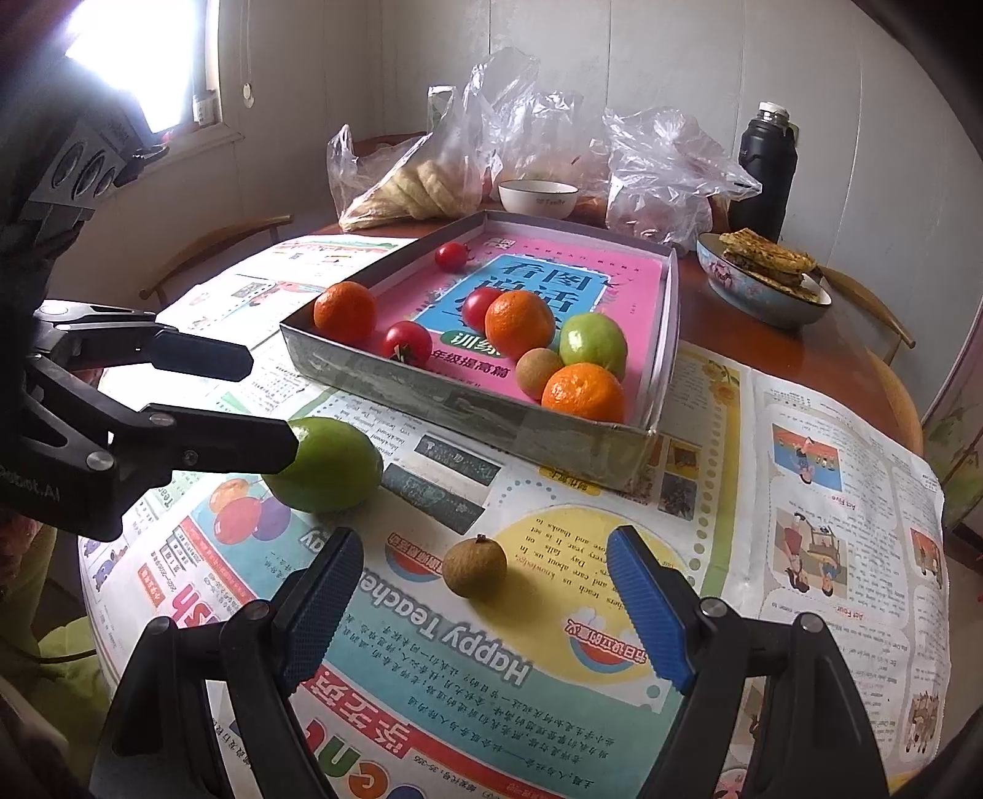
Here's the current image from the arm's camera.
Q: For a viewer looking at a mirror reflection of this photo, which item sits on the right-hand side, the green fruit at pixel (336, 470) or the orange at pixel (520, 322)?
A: the green fruit
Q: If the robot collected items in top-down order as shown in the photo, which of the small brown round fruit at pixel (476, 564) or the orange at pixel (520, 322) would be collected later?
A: the small brown round fruit
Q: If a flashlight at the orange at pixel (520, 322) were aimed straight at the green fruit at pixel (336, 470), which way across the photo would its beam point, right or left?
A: left
